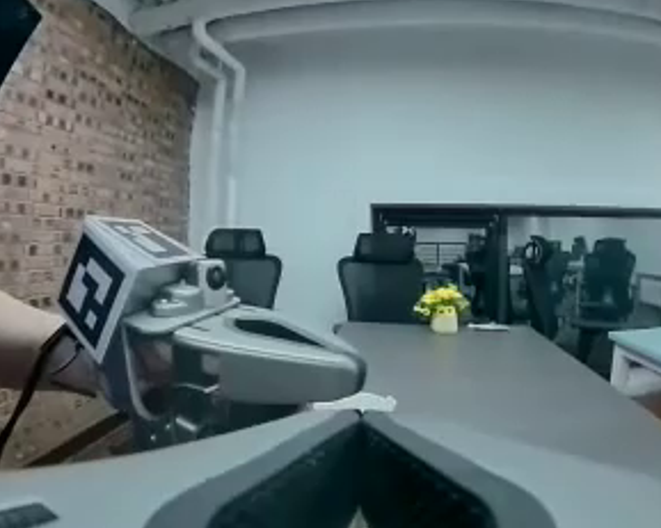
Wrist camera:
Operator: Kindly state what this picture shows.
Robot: The picture shows a marker-covered gripper device held over a grey table in an office, viewed from another gripper.
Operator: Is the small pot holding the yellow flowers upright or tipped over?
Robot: The pot is standing upright.
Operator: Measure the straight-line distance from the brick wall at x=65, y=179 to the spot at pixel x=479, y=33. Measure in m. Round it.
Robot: Roughly 2.6 m.
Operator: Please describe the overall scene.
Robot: The scene is an indoor office space with a long grey table, dark office chairs and a patterned brick wall on the left. A grey gripper bearing black-and-white square markers extends over the table from the left, with part of a person's arm behind it, while another gripper's jaws appear at the bottom edge. Yellow flowers in a small pot stand on the table, and more chairs are visible beyond a dark-framed opening or glass panel in the pale wall.
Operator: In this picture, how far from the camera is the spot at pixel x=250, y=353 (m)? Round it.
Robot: Roughly 0.2 m.
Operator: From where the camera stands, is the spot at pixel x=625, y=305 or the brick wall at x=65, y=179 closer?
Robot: The brick wall at x=65, y=179.
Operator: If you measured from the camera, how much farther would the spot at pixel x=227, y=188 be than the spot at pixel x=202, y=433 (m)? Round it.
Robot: Roughly 1.9 m.
